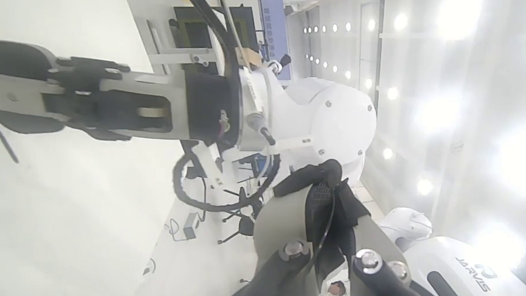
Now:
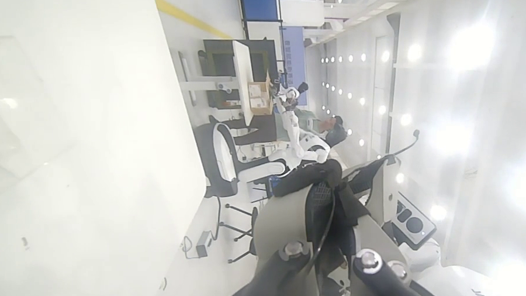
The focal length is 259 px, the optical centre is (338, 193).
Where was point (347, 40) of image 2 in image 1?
[330, 7]
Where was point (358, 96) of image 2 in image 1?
[344, 69]
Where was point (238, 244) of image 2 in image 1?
[226, 224]
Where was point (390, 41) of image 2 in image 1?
[375, 8]
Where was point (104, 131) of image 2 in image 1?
hidden
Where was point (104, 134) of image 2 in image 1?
hidden
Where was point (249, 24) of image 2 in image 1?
out of view
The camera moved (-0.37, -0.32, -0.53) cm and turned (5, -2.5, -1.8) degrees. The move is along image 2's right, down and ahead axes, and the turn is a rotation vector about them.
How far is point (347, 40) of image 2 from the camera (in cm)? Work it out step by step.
Match in image 1: (330, 7)
Lens distortion: small
Without the rotation = (330, 7) rotated by (-5, 2.5, 1.8) degrees = (347, 39)
Disparity in y = 39 − 40 = -1 px, too small to triangulate
Depth ≈ 729.5 cm
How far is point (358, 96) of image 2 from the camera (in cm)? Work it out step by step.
Match in image 1: (344, 69)
Lens distortion: small
Without the rotation = (344, 69) rotated by (-5, 2.5, 1.8) degrees = (358, 96)
Disparity in x = 358 − 358 = 0 px, too small to triangulate
Depth ≈ 749.5 cm
